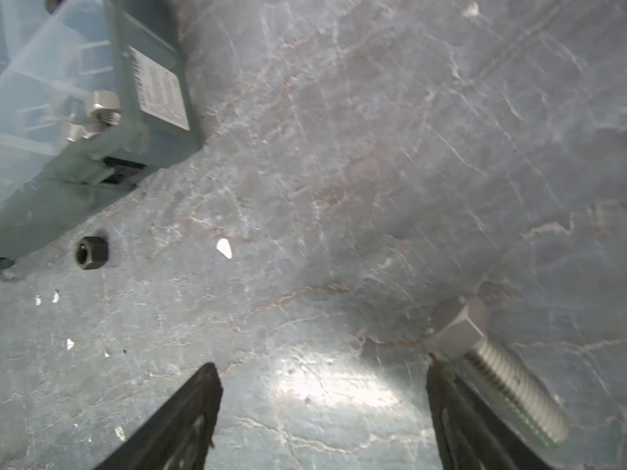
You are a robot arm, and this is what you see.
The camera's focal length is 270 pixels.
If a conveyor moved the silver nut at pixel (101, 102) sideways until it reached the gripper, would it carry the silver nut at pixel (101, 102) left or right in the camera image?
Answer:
right
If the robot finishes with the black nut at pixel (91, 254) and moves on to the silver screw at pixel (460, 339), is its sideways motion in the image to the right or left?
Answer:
right
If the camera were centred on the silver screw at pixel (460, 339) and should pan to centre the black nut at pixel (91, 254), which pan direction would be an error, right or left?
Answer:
right
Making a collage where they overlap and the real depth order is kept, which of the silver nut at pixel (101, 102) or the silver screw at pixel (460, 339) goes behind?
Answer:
the silver nut
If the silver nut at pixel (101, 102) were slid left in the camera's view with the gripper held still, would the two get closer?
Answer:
no
